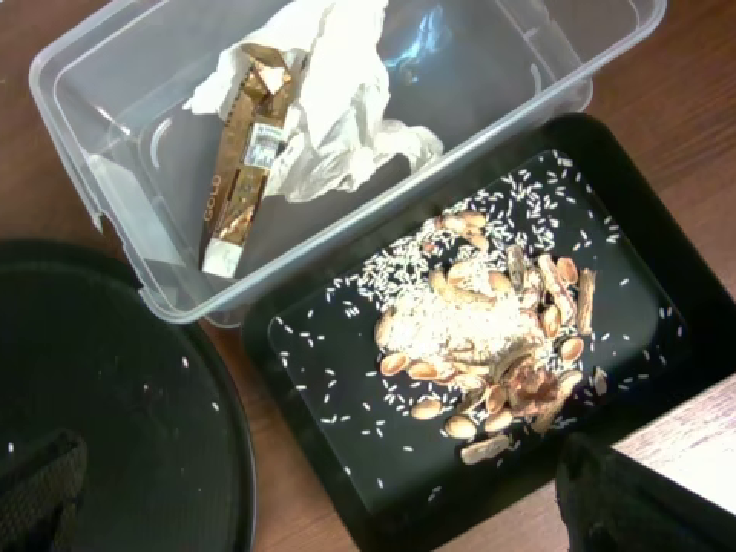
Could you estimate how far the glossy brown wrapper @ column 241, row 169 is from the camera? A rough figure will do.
0.34 meters.
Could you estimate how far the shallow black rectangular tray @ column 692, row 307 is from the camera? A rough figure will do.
0.34 meters.
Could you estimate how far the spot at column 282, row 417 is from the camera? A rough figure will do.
0.35 meters.
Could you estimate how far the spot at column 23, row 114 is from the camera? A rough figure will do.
0.38 meters.
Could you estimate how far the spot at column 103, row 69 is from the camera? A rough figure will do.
0.30 meters.
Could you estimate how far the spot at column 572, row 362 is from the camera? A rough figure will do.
0.35 meters.
